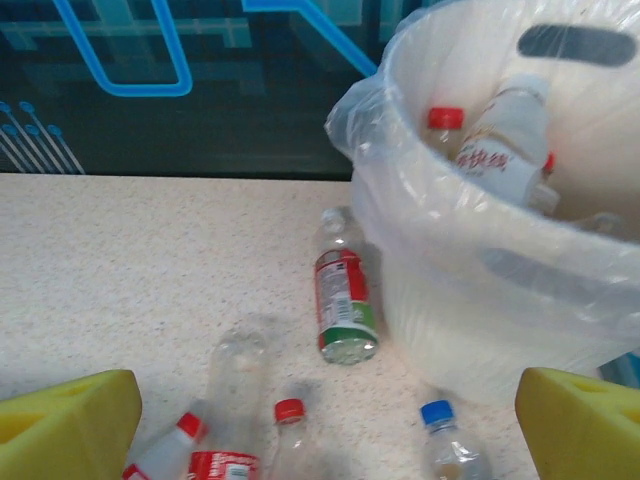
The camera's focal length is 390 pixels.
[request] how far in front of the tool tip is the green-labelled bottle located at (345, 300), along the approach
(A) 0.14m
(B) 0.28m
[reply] B
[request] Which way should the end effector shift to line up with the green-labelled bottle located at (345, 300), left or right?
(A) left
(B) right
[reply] B
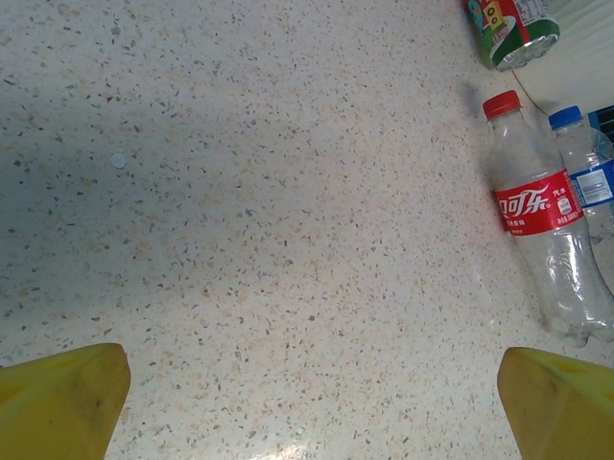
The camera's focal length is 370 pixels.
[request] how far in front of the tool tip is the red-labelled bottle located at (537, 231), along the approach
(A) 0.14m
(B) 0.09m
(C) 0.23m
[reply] C
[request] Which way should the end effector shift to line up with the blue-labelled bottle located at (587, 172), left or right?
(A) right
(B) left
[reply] A
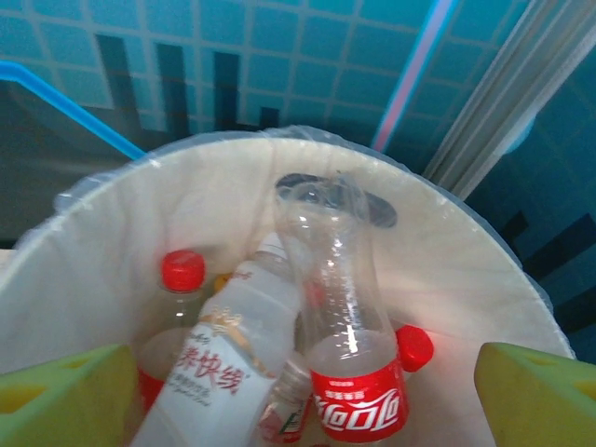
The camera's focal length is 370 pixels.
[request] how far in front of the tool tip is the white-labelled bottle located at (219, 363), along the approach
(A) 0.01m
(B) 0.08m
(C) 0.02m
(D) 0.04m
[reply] B
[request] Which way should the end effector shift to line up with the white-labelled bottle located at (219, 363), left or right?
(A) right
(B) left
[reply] B
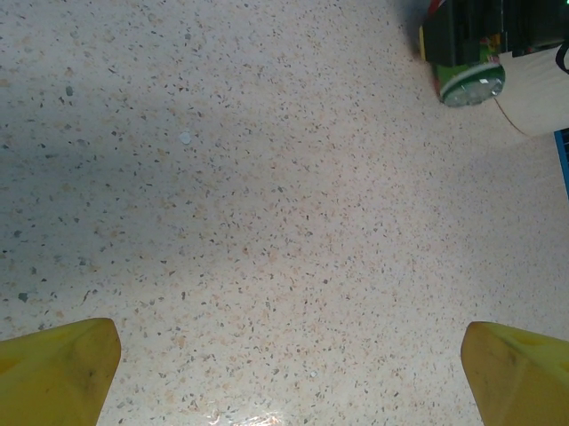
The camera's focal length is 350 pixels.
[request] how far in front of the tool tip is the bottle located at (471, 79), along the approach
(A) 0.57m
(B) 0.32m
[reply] B
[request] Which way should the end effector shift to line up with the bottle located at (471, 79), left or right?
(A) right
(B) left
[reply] A
